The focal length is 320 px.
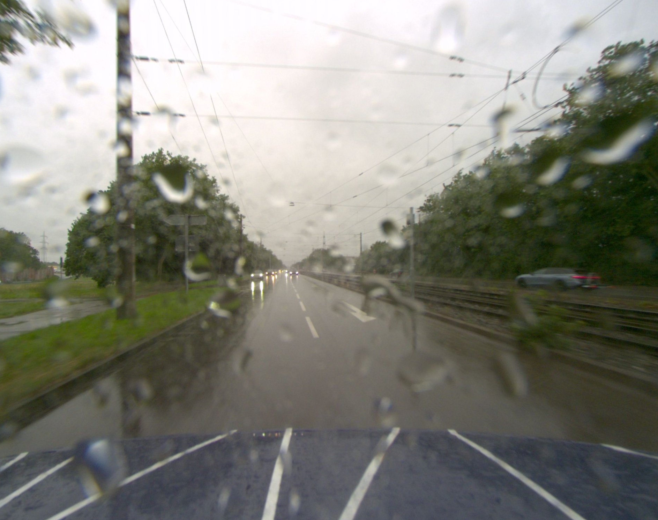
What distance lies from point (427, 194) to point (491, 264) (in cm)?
1477

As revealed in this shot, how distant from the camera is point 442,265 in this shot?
2126 inches

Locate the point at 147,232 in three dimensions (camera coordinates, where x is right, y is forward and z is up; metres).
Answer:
(-19.53, 31.73, 2.94)

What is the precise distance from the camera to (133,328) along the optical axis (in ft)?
24.1

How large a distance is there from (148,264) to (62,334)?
3497 cm

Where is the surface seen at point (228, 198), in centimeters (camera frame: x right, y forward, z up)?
(-1620, 4898, 980)

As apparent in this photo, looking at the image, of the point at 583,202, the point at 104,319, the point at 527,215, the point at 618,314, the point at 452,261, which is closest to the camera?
the point at 104,319

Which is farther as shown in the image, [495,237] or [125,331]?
[495,237]

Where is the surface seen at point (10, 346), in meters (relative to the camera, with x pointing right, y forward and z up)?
(-6.87, 5.96, -1.85)

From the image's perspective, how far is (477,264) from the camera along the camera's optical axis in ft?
147

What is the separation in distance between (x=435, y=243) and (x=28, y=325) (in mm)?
54609

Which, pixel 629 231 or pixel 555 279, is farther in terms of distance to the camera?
pixel 629 231

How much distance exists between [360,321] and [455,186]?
44.5m

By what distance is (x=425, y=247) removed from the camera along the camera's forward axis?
5935 cm

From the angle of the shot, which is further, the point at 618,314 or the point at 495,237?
the point at 495,237

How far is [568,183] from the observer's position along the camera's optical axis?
89.6ft

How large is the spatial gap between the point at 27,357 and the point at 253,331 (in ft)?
15.4

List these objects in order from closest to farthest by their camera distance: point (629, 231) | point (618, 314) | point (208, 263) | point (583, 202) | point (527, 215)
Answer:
1. point (618, 314)
2. point (629, 231)
3. point (583, 202)
4. point (527, 215)
5. point (208, 263)

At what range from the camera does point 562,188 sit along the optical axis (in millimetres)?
28371

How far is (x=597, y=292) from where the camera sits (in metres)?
19.9

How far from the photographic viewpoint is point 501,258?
4017 cm

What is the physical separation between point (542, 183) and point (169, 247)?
131 feet

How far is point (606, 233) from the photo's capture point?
2866cm
